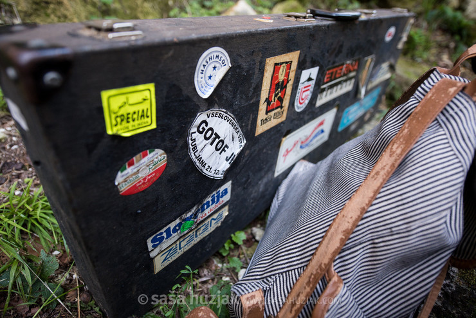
the spot at pixel <408, 143> further than 77 centimetres from cam
no
How far into the scene is the suitcase latch at <113, 29>, counting from the camera?
31 centimetres
How far from the camera would you say the spot at pixel <133, 58> is?
31 centimetres
What's the distance from my viewpoint to the spot at pixel <408, 136>?
38 centimetres
Depth of the spot at pixel <174, 167> from the viewer?
40 centimetres
